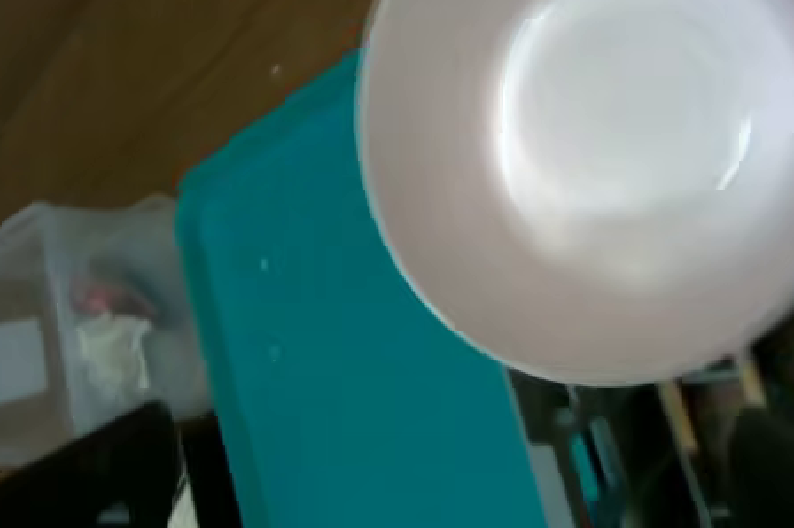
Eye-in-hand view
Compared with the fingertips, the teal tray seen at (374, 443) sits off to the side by 4.8 cm to the left.
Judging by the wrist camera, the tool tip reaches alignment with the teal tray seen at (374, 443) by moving down.
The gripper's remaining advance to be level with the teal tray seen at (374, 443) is 19.5 cm.
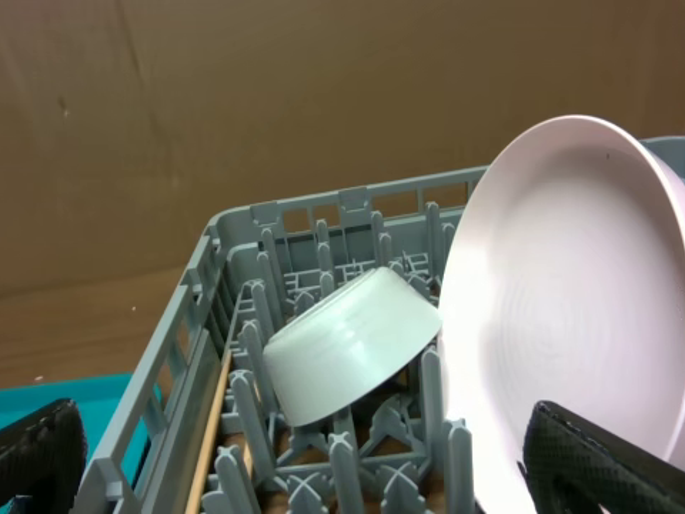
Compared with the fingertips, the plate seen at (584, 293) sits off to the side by 12.8 cm to the right.
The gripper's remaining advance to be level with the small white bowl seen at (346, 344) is 12.6 cm.
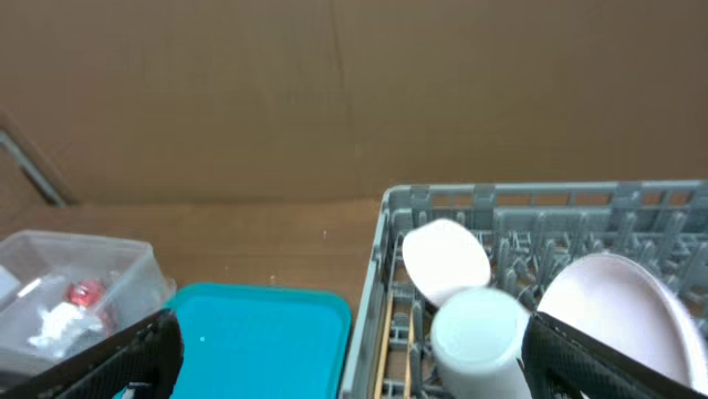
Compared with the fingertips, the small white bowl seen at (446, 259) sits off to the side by 11.2 cm to the right.
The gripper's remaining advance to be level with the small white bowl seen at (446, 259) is 28.9 cm.
